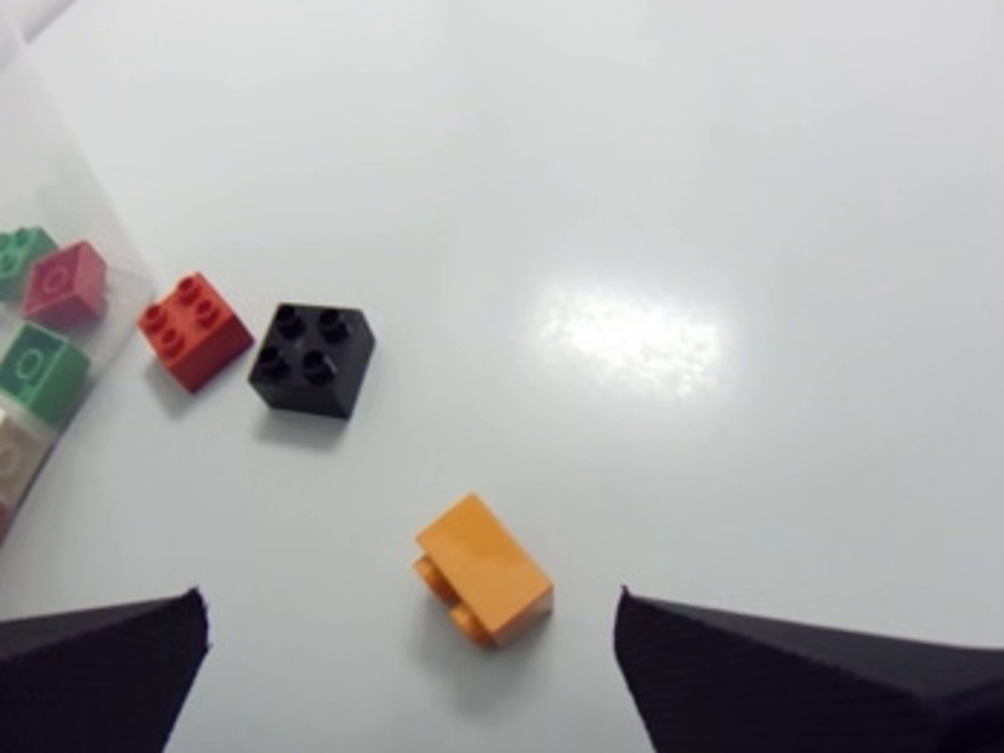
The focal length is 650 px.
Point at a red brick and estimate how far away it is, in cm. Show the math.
Location: (191, 324)
Endpoints: (157, 362), (226, 304)
Size in the image = √((226 - 157)² + (362 - 304)²) = 90 px
Physical size ≈ 3.2 cm
Depth = focal length · physical size / size in the image = 650 · 3.2 / 90 = 23.1 cm
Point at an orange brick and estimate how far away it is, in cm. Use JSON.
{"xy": [483, 569], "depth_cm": 15.4}
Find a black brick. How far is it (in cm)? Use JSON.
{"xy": [313, 356], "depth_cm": 20.5}
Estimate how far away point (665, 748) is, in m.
0.09
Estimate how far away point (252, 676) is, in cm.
18.6
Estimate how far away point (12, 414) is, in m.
0.21
